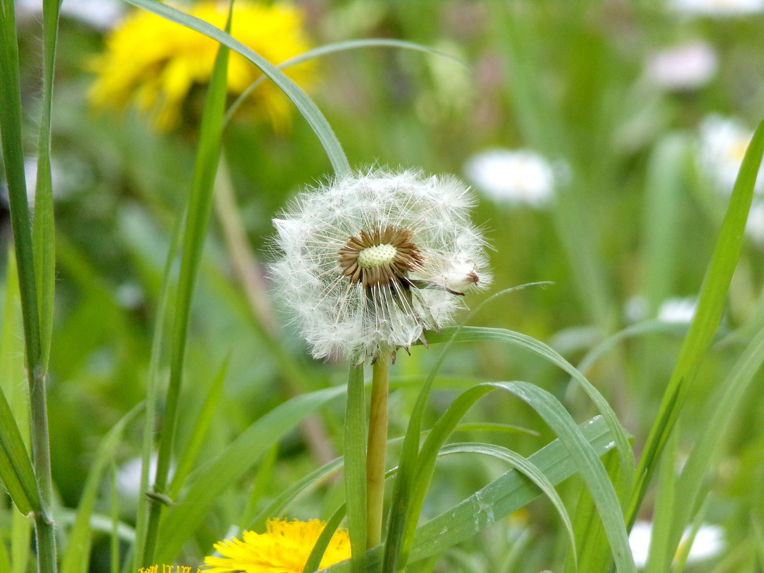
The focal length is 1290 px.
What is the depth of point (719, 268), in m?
0.250
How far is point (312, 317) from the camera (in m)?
0.251
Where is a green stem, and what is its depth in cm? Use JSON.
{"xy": [376, 450], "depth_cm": 23.8}
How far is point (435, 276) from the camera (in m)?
0.239
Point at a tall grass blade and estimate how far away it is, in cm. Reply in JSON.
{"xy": [188, 276], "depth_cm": 26.6}
